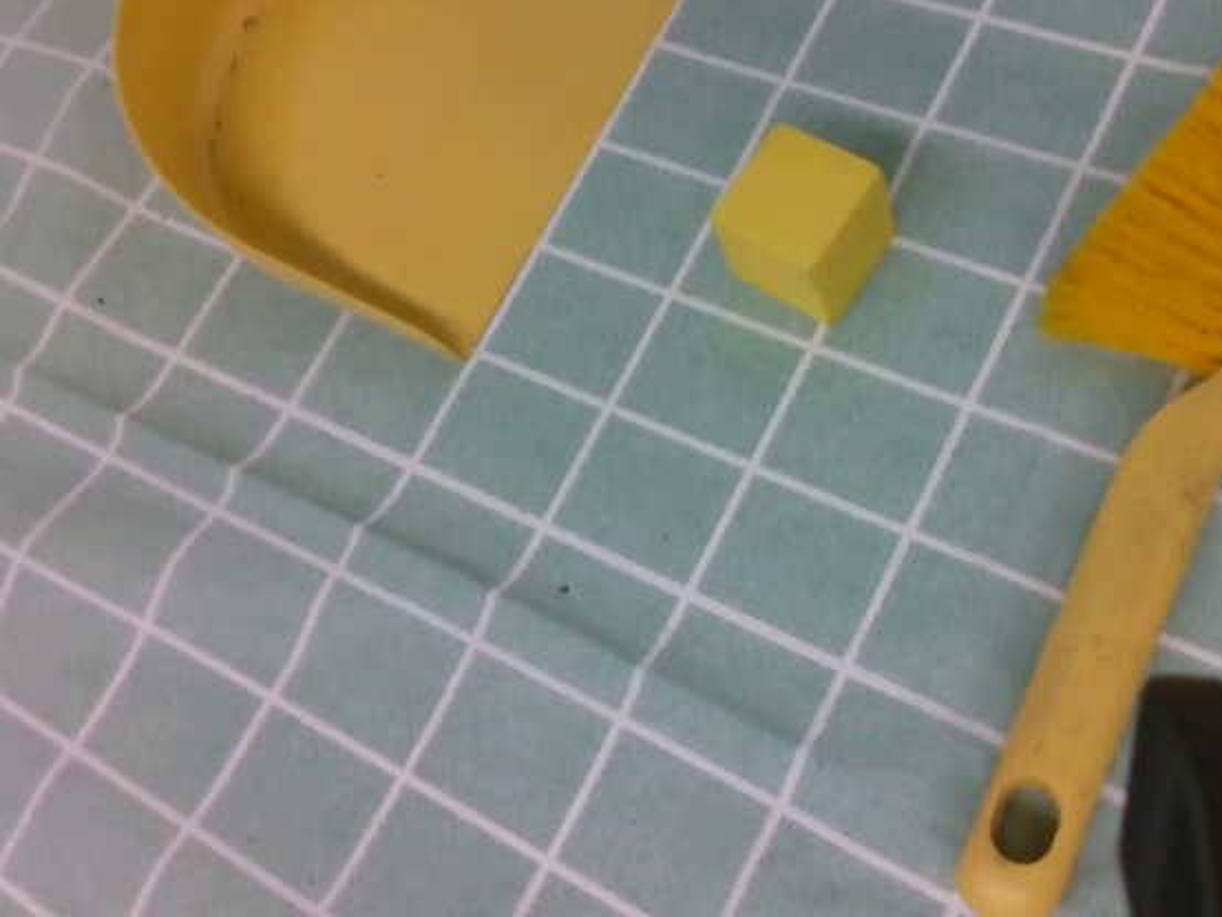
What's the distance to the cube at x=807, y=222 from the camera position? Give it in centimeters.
35 cm.

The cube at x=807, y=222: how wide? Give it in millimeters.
47 mm.

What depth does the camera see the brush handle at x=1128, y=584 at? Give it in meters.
0.32 m.

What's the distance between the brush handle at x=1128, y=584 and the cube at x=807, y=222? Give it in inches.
5 in.

